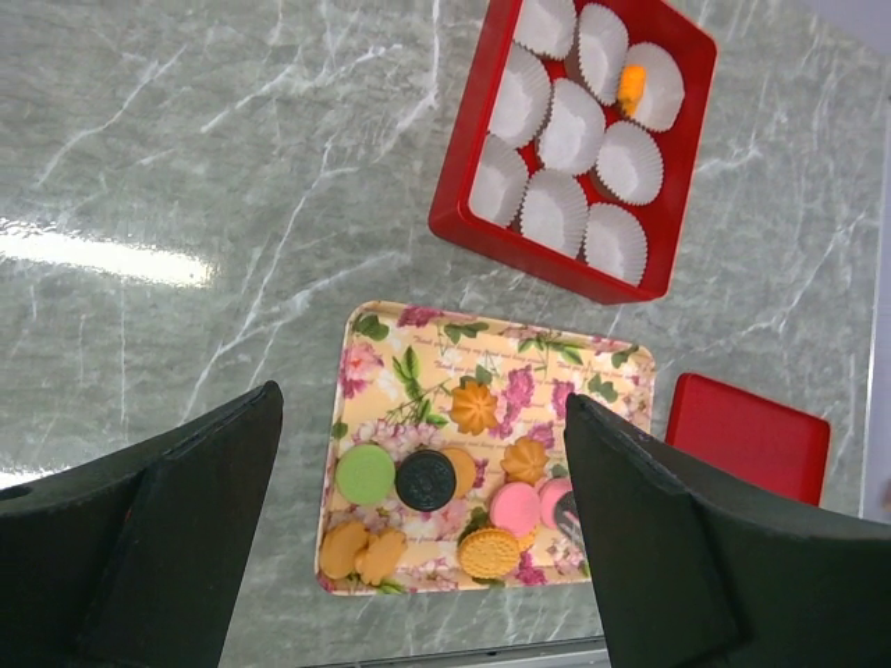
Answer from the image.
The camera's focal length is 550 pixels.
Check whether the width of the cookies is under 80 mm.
yes
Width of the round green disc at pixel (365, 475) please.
44 mm
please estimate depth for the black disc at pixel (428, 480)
403 mm
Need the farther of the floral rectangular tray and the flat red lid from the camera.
the flat red lid
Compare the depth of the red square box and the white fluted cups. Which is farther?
the white fluted cups
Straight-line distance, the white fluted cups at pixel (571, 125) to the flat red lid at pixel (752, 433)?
383 mm
